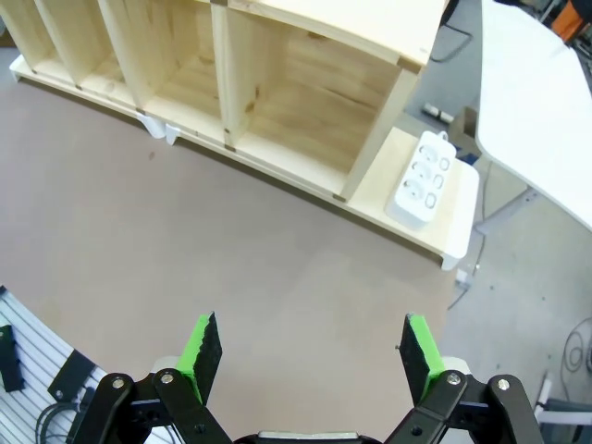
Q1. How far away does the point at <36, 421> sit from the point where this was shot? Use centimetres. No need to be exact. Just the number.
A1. 47

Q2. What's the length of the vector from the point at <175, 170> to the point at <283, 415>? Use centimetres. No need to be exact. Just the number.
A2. 44

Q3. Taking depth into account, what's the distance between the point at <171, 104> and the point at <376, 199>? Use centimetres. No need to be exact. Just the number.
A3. 38

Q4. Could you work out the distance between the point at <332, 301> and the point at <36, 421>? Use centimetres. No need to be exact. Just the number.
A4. 68

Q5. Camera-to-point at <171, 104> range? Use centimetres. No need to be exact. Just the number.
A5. 53

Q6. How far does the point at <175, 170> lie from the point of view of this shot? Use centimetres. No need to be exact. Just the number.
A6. 56

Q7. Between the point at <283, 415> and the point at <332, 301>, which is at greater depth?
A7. point at <332, 301>

